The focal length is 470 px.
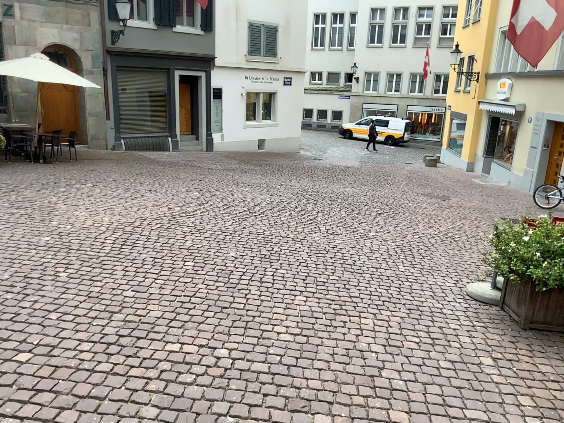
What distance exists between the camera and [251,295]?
397cm

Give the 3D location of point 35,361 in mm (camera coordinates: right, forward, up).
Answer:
(-1372, 2664, -848)

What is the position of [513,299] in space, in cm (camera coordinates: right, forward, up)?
(204, 406, -76)

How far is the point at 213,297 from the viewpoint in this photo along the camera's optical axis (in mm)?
3848

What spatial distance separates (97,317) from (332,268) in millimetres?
2449

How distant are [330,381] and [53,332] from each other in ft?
5.85

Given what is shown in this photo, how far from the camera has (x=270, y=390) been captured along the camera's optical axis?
2.59 meters

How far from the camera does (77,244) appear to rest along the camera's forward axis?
494 centimetres

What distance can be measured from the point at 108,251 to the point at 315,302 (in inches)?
88.0

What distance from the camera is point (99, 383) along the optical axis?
2.51m

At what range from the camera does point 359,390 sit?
267 cm

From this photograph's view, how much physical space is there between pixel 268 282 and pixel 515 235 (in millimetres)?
2169

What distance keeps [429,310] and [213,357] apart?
202 centimetres

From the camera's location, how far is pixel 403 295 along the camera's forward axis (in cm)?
432

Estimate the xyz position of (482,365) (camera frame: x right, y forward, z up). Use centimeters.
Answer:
(135, 309, -101)

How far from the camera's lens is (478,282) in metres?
4.82

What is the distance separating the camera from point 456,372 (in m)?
2.97
